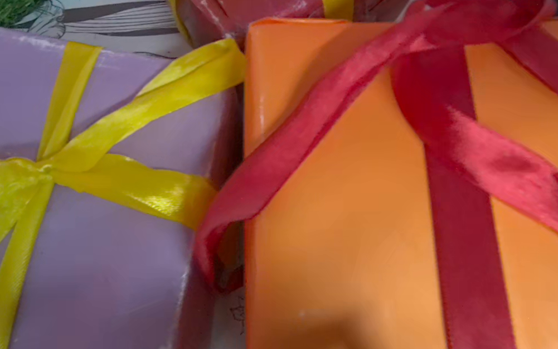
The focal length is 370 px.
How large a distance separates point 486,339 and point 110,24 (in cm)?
27.6

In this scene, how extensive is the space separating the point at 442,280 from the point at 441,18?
83 mm

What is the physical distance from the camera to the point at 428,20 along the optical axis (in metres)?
0.128

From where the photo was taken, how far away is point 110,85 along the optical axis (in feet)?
0.544

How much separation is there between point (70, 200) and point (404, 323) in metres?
0.131

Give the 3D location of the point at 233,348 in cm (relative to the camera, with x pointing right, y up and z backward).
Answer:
(-2.5, -9.0, -21.3)

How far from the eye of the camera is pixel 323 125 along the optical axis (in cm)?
11.7

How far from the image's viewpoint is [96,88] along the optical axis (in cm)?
16.5

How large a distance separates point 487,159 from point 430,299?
46 millimetres

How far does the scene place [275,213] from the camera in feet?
0.394

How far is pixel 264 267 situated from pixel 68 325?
3.22 inches

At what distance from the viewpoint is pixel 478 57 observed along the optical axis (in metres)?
0.133

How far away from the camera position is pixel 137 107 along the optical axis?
155 millimetres

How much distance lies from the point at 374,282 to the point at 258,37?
0.089m

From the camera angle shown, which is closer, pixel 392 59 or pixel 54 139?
pixel 392 59

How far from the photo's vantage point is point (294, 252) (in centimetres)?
11.7

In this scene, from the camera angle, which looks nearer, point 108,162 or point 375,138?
point 375,138

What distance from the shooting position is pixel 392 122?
12.8 centimetres

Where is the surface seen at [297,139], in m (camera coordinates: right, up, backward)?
(0.006, 0.010, -0.116)

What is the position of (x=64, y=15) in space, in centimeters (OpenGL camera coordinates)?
(-14.9, 10.4, -26.4)
